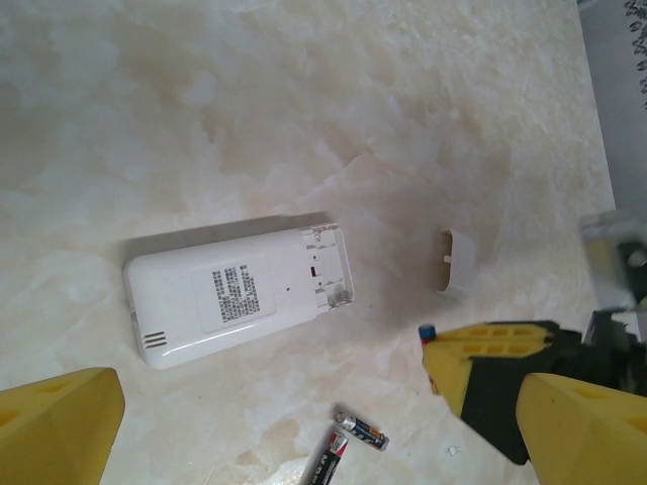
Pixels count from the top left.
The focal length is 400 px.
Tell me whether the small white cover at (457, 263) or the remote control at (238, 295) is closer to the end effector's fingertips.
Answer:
The remote control.
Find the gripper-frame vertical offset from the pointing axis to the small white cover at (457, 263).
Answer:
8.4 cm down.
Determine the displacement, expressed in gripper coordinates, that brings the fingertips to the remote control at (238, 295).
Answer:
4.1 cm left, then 3.9 cm down, then 10.0 cm forward.
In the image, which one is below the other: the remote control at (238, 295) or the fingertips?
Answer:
The fingertips.
